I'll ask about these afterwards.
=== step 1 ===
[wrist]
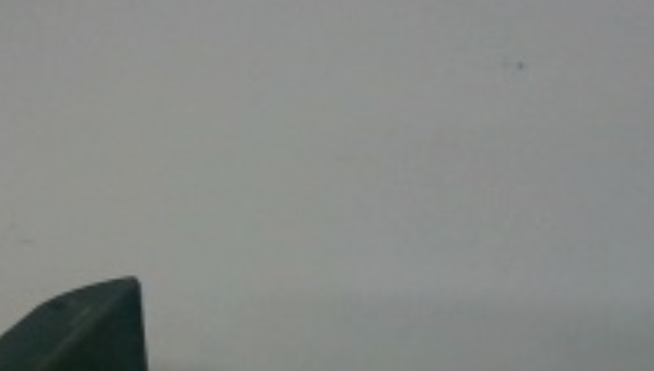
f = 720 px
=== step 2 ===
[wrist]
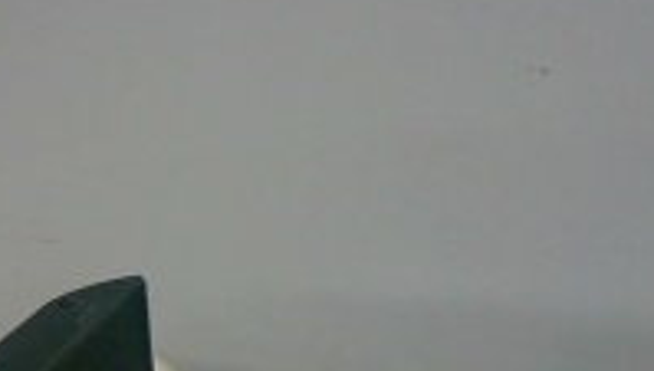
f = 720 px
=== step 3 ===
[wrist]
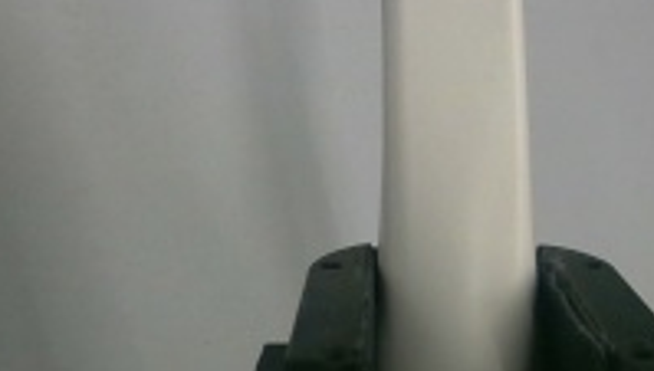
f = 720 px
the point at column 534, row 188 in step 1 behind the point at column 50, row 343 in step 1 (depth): 4.5 in
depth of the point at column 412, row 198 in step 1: 8.0 in
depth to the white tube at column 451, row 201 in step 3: 3.2 in
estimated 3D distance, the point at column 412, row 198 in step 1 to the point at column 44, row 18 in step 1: 7.9 in
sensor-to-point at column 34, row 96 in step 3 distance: 6.3 in
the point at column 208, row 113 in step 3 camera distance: 7.3 in
